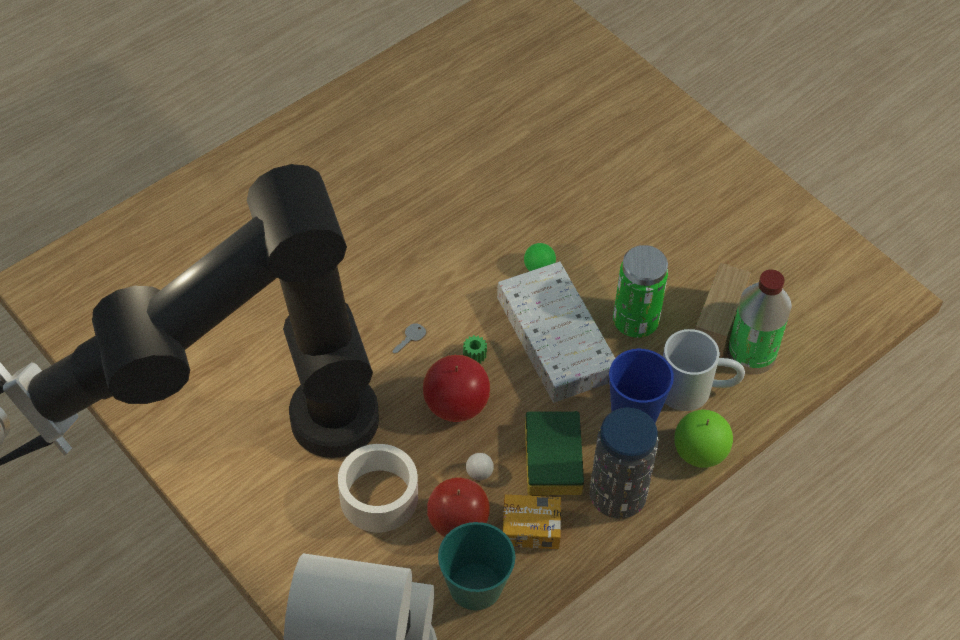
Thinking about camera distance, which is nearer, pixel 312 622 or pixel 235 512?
pixel 312 622

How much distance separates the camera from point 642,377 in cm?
200.6

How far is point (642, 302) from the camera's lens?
2.034 m

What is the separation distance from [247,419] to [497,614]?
408 millimetres

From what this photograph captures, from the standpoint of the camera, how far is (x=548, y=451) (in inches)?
77.43

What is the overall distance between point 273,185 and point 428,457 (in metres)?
0.473

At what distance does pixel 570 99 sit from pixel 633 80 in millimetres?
102

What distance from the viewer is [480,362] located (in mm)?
2074

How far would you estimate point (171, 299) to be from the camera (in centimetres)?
164.9

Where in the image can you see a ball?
(479, 466)

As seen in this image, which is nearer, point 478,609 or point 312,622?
point 312,622

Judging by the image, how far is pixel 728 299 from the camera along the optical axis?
206.3 cm

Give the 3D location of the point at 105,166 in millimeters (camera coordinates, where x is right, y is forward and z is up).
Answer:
(-773, 3330, 317)

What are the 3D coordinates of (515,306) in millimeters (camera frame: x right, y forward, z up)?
(46, 2085, 17)

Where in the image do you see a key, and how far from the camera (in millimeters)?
(411, 336), 2096 millimeters

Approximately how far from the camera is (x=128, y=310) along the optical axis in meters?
1.647

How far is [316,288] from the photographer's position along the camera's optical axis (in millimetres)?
1737

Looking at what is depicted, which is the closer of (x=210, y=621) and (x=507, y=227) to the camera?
(x=507, y=227)

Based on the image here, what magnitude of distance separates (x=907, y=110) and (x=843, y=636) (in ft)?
4.111
